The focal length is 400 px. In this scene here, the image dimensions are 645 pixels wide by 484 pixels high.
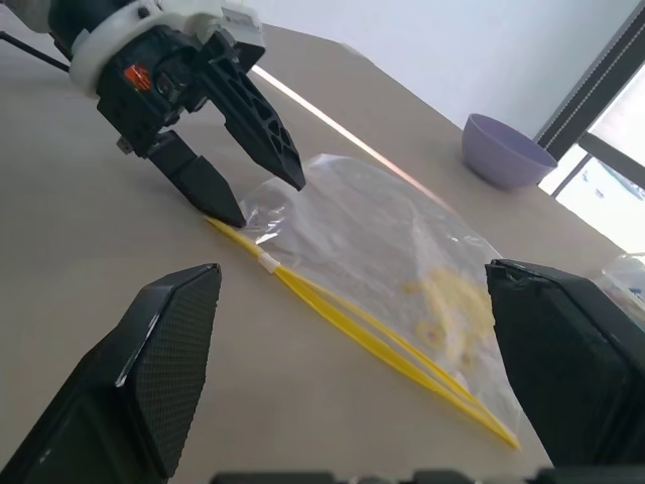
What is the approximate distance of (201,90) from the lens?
0.670ft

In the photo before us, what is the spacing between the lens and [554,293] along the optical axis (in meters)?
0.073

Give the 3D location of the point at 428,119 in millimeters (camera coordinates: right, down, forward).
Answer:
(193, -214, 691)

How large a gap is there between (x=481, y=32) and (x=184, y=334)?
39.09 inches

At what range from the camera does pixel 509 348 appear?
0.089m

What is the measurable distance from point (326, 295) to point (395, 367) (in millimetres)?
57

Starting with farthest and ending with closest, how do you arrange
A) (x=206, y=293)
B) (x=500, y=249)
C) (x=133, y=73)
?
1. (x=500, y=249)
2. (x=133, y=73)
3. (x=206, y=293)

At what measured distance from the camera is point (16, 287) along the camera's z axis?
6.67 inches

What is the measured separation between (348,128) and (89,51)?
0.334m

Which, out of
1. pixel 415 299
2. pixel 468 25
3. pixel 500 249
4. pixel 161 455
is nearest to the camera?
pixel 161 455

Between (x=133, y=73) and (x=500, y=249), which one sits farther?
(x=500, y=249)

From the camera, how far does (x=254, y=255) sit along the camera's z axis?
0.799ft

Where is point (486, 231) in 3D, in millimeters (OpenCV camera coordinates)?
(175, -11, 411)

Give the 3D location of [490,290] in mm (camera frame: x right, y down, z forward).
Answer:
(43, 12, 99)

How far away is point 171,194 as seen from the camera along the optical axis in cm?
25.5

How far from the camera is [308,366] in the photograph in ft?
0.653

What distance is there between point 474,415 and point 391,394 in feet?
0.162

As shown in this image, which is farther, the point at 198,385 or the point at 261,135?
the point at 261,135

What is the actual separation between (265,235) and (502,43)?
2.769 ft

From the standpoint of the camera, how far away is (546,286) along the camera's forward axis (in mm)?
75

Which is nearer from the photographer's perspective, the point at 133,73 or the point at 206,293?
the point at 206,293

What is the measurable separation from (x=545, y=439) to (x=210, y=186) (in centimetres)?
22.4

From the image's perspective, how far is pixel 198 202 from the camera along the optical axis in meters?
0.249
